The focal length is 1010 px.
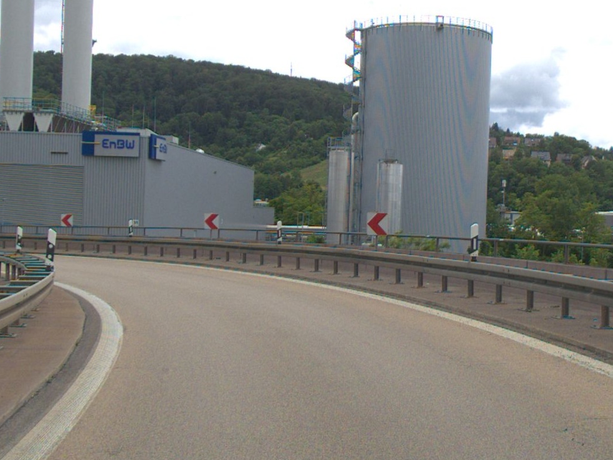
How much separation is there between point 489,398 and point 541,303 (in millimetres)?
8720

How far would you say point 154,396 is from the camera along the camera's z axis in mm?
9262

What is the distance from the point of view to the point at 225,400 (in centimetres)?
897

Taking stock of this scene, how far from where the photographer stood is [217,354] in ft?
39.5

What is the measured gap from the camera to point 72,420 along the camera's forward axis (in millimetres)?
8200

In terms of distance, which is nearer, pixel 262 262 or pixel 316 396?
pixel 316 396

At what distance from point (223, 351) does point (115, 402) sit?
3.48 m

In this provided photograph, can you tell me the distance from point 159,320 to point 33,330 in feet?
9.18

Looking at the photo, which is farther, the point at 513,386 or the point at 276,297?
the point at 276,297

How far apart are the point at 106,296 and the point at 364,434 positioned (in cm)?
1547

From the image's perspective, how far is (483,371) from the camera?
10.3m

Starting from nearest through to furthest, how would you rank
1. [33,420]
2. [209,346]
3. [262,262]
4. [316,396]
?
[33,420] → [316,396] → [209,346] → [262,262]

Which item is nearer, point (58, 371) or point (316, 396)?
point (316, 396)

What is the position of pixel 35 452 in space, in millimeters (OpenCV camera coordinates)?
(-1872, 1469, 7120)

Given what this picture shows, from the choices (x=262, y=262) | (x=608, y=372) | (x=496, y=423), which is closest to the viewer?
(x=496, y=423)

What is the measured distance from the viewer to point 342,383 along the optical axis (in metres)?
9.74

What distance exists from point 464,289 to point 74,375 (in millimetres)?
11362

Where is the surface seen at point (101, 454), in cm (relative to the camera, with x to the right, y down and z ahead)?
(-139, 145, 694)

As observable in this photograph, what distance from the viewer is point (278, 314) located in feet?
56.2

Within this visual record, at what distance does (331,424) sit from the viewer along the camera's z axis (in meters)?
7.79

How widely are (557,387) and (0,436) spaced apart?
4.85 metres

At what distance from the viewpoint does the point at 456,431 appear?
7494 millimetres

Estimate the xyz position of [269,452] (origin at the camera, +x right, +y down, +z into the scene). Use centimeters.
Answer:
(-25, 144, 688)
